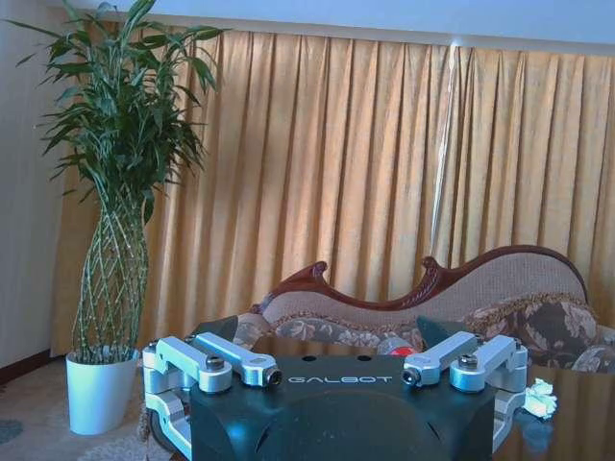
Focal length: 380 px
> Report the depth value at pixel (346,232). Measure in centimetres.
248.4 centimetres
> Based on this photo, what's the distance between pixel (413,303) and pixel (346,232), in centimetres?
71.7 centimetres
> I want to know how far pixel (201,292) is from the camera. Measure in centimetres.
251.8 centimetres
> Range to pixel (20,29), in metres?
2.106 metres
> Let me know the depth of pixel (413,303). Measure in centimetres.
194.1 centimetres
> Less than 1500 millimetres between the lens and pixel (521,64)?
No
